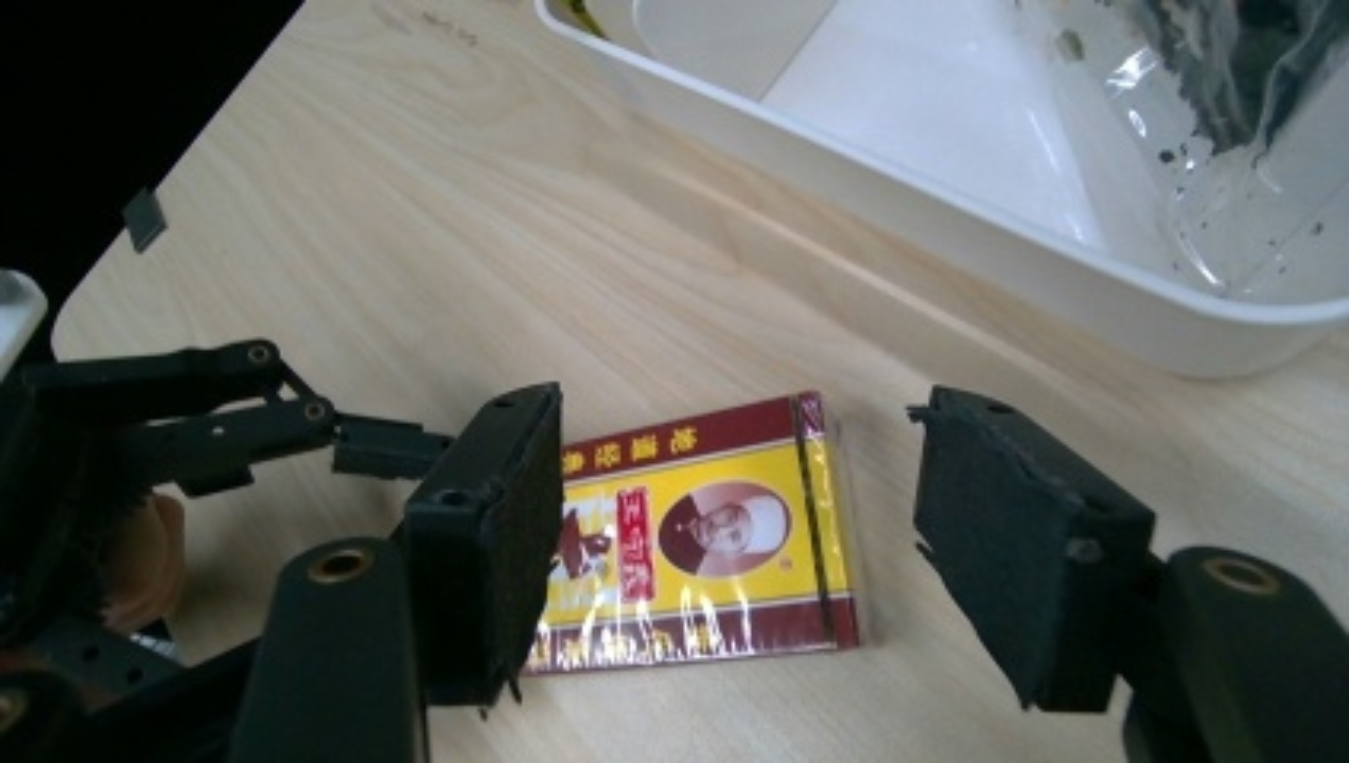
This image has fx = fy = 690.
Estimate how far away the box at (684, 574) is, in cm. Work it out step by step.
Actual span ≈ 5.7 cm
Opposite edges: (670, 424), (693, 658)
Span in the image = √((693 - 670)² + (658 - 424)²) = 235 px
Depth = focal length × actual span / span in the image = 690 × 5.7 / 235 = 16.7 cm
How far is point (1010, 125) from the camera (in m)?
0.191
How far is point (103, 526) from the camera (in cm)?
17.3
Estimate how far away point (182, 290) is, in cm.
34.7
